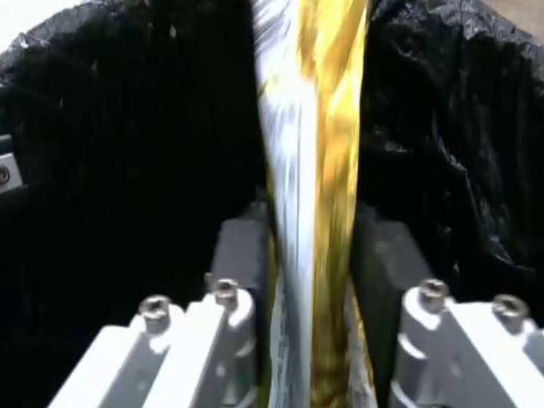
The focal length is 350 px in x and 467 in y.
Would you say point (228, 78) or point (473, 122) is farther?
point (228, 78)

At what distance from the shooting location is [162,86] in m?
0.174

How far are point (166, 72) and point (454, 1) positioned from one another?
0.130 meters

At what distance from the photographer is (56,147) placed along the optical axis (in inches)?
5.86

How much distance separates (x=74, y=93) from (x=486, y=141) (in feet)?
0.566

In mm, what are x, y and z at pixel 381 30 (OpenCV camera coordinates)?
(49, -58, 156)

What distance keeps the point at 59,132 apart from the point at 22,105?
0.015 metres

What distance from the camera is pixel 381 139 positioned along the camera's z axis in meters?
0.169

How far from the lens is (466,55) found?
0.447ft

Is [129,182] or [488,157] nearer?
[488,157]

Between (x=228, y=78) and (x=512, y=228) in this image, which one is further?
(x=228, y=78)

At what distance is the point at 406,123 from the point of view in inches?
6.30

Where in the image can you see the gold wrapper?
(312,141)

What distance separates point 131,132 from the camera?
171 millimetres

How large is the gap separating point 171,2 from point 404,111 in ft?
0.376

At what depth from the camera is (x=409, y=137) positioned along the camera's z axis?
0.525 feet

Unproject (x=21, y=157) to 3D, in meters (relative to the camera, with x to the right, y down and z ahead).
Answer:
(-0.098, -0.014, 0.137)

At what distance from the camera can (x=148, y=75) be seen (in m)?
0.169
